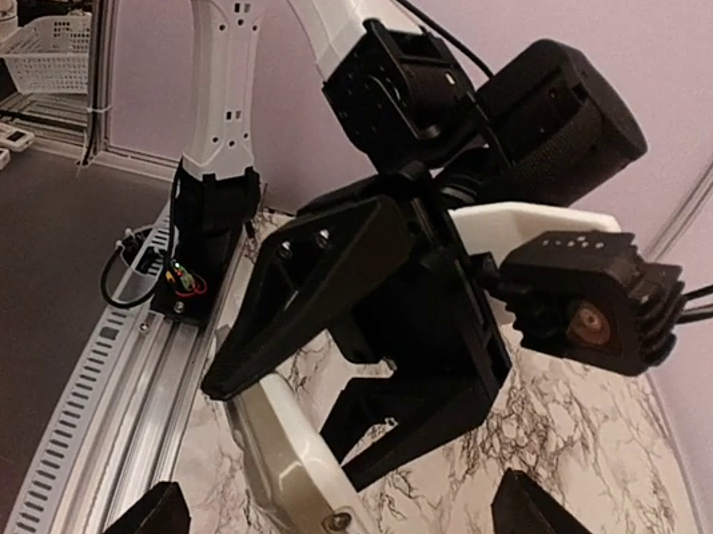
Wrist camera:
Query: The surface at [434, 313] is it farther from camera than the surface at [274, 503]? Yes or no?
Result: yes
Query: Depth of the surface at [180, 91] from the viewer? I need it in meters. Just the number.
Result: 0.619
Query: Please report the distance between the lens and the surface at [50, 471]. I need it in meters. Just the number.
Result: 0.312
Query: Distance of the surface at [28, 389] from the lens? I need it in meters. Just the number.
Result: 0.356
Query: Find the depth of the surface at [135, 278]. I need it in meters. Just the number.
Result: 0.508
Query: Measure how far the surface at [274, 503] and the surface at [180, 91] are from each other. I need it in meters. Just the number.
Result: 0.664
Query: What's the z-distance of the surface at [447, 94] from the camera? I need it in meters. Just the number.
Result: 0.243
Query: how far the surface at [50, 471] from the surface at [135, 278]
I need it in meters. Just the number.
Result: 0.257
